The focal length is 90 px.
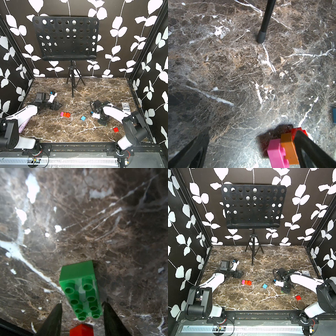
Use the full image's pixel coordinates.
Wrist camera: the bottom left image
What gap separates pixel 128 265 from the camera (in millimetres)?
101

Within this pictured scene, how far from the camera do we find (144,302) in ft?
0.46

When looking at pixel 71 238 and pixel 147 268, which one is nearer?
pixel 71 238

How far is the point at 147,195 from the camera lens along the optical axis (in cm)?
6.8

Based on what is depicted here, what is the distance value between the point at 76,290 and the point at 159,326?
0.700 feet

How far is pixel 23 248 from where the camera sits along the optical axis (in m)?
0.08

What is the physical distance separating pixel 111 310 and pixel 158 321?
16.5 cm

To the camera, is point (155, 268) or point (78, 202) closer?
point (78, 202)

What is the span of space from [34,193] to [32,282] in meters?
0.09

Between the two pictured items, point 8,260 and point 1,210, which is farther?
point 8,260

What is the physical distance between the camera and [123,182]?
0.06 m

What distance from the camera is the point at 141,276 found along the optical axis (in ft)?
0.36

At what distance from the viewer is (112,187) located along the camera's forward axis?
0.212 ft

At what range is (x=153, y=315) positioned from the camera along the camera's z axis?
0.530ft

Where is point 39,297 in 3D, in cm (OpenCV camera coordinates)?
(-5.8, 5.6, 12.0)

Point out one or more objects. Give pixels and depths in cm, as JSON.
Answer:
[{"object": "green brick", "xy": [77, 273], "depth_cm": 8.3}]

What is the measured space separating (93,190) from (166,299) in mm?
169

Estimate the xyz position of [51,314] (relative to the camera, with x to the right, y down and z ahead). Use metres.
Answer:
(-0.027, 0.047, 0.075)
